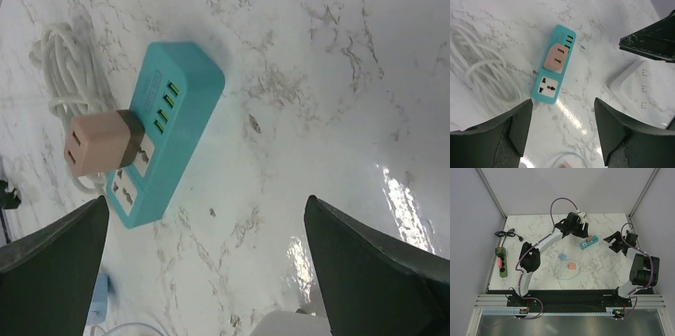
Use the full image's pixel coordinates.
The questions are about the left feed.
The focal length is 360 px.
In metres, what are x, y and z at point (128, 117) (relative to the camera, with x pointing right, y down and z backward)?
(-0.068, -0.036, -0.252)

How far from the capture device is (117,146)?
24.6 centimetres

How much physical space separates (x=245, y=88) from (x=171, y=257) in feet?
0.571

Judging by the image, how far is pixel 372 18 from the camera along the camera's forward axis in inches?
6.25

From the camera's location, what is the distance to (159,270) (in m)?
0.344

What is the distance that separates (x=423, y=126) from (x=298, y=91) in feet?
0.209

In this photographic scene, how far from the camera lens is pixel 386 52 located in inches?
6.21

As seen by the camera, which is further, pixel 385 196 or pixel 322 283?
pixel 385 196

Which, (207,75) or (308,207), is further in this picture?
(207,75)

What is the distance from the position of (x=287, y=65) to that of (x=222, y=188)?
9.8 centimetres

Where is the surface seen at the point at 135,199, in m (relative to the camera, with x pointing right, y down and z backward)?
(-0.071, 0.025, -0.285)

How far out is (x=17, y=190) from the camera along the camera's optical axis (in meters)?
0.699

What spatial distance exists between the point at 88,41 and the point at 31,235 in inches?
12.09

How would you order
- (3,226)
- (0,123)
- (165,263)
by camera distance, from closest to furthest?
1. (165,263)
2. (0,123)
3. (3,226)

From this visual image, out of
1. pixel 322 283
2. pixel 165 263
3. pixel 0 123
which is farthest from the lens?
pixel 0 123

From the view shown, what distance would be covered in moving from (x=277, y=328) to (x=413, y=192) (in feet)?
0.316

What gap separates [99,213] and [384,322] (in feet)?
0.330

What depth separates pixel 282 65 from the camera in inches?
7.78

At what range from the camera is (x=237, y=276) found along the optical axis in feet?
0.859

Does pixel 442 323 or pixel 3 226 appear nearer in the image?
pixel 442 323

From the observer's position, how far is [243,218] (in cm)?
24.5

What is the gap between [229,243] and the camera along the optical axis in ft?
0.857

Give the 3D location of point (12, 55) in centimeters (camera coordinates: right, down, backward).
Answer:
(-33.9, -18.0, -55.5)
